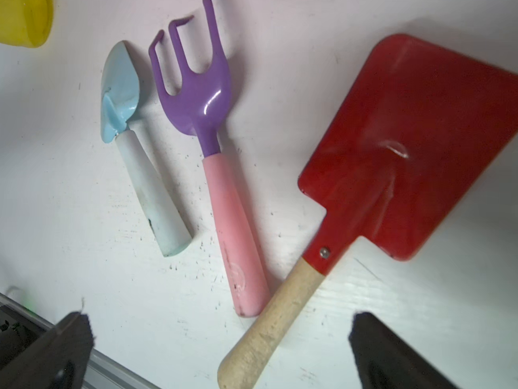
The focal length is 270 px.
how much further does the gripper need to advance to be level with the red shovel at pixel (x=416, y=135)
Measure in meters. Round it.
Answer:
0.06 meters
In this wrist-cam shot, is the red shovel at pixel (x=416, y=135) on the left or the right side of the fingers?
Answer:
Right
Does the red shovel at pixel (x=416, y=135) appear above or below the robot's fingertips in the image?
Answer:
Above
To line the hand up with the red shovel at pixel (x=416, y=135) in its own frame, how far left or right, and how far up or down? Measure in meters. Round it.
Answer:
0.09 meters to the right, 0.05 meters up
